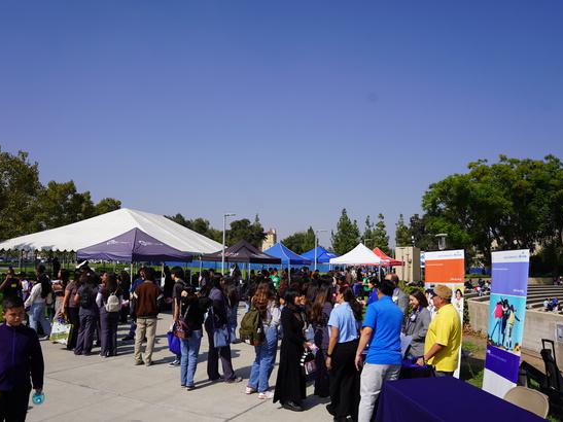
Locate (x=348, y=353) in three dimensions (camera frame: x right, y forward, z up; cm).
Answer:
(85, 561, -182)

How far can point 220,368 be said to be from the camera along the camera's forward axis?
349 inches

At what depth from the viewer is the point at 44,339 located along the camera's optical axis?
36.4ft

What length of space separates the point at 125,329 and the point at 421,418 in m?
11.9

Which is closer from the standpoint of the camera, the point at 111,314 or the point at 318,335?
the point at 318,335

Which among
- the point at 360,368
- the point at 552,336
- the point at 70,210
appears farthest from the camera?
the point at 70,210

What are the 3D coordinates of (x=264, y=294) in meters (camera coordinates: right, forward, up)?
(-0.28, 6.95, -1.32)

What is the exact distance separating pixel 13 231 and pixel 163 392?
32.7 m

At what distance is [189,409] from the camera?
20.7ft

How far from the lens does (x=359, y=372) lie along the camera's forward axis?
5.69m

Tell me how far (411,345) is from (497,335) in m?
1.21

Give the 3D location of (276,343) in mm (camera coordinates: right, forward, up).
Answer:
(-80, 6879, -2064)

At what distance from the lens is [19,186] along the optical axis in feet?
116

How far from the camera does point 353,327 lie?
5.62 metres

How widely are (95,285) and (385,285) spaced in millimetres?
6909

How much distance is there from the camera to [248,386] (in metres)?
7.10

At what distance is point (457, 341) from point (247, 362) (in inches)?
199

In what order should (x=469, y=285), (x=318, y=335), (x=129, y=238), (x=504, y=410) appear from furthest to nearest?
(x=469, y=285)
(x=129, y=238)
(x=318, y=335)
(x=504, y=410)

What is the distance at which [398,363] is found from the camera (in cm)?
492

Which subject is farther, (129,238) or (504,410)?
(129,238)

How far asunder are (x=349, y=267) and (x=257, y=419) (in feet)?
111

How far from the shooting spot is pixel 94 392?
6.93 metres

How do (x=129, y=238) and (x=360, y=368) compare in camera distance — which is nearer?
(x=360, y=368)
